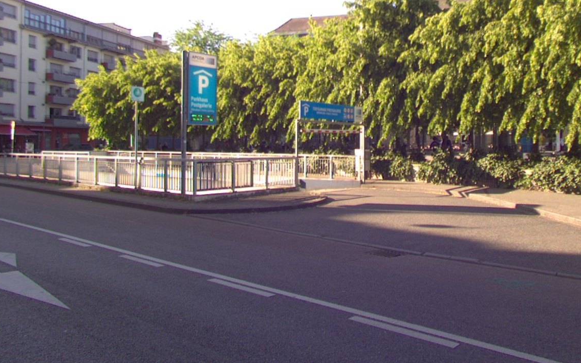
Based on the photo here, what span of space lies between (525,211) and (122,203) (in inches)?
405

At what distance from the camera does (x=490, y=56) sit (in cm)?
1556

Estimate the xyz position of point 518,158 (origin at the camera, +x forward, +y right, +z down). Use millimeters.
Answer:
(17279, 7865, -773)

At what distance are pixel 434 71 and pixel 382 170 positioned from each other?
481 cm

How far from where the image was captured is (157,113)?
33.9 metres

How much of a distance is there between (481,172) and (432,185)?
87.7 inches

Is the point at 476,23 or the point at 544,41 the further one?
the point at 476,23

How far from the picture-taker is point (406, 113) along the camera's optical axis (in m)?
18.5

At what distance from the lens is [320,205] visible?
13432 mm

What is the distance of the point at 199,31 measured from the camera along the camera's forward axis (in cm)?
5149

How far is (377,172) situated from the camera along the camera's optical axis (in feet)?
69.4

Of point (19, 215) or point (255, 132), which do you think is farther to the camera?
point (255, 132)

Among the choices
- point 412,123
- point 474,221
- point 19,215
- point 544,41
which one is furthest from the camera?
point 412,123

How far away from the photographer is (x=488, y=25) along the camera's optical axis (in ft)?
49.3

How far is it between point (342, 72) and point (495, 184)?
27.4 ft

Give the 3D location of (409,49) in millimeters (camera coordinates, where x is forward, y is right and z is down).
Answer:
(18853, 4549, -4870)

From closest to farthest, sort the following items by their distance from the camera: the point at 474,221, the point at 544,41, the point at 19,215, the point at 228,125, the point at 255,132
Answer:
the point at 474,221 < the point at 19,215 < the point at 544,41 < the point at 255,132 < the point at 228,125

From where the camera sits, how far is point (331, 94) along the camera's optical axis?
923 inches

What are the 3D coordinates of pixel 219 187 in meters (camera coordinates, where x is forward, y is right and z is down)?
(14.17, -1.91, 0.14)

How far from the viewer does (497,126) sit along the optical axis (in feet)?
51.8

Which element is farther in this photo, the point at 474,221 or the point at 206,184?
the point at 206,184

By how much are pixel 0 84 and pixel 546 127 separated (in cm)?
6128

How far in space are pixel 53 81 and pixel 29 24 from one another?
7083 mm
